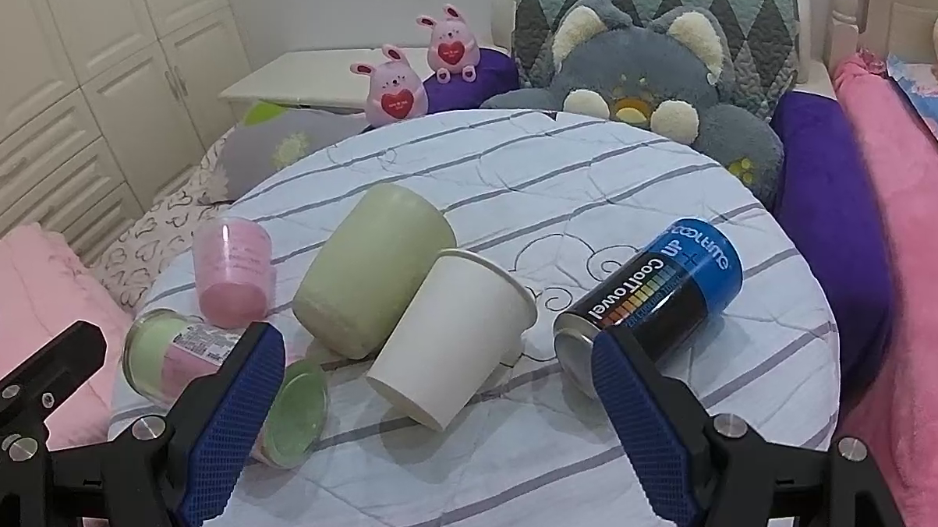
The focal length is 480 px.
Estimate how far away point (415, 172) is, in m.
0.480
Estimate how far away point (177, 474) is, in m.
0.064
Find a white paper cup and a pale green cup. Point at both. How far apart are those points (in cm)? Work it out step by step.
White paper cup: pixel (464, 324), depth: about 25.2 cm
Pale green cup: pixel (364, 278), depth: about 29.2 cm
Offset across the image: about 6.2 cm
Depth offset = 29.2 - 25.2 = 4.0 cm
Distance = sqrt(offset across the image^2 + depth offset^2) = sqrt(6.2^2 + 4.0^2) = 7.4 cm
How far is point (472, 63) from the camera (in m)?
1.015
